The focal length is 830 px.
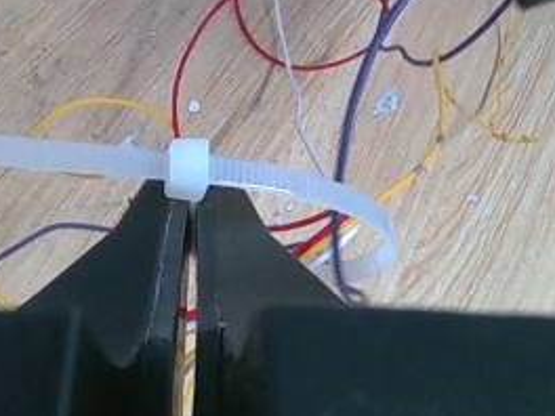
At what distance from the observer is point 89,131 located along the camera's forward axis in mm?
304

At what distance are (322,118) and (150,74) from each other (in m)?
0.073

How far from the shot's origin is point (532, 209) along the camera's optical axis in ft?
1.186

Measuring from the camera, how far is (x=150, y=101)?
0.316 m

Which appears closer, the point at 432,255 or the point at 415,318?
the point at 415,318

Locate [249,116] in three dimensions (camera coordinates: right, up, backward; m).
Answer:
(-0.012, 0.037, -0.329)

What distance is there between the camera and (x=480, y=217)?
13.83 inches

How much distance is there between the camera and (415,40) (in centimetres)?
37.0

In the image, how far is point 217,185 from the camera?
127mm

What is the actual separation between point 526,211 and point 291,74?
114 millimetres

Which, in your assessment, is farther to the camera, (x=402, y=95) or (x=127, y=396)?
(x=402, y=95)

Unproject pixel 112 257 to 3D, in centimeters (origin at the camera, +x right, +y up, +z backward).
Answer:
(-2.0, -0.6, -9.8)

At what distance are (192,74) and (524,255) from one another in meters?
0.154

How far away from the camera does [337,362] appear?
3.4 centimetres

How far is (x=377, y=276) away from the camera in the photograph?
327 mm

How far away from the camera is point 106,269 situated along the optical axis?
9.3 centimetres

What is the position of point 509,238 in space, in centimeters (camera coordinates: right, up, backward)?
(9.4, -1.1, -35.3)

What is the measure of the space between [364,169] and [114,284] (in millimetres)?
257

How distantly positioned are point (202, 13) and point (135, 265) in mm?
258

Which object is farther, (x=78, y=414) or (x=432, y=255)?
(x=432, y=255)

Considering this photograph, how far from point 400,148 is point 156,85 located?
0.345ft
